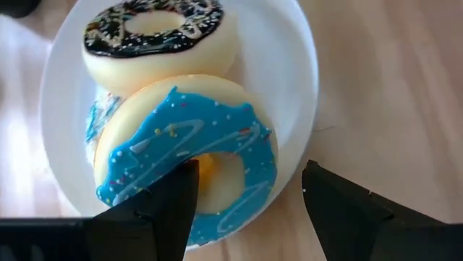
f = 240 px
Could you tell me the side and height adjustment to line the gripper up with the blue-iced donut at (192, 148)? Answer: left by 25 millimeters, up by 20 millimeters
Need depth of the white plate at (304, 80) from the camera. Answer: 136 millimeters
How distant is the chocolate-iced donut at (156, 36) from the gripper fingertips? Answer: 75 millimeters
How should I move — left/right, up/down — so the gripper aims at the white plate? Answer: right by 31 millimeters, up by 38 millimeters
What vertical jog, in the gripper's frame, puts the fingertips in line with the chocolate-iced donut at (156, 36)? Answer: up by 60 millimeters
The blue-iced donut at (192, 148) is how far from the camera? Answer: 89 millimeters
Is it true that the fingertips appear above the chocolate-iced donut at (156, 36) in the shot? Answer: no
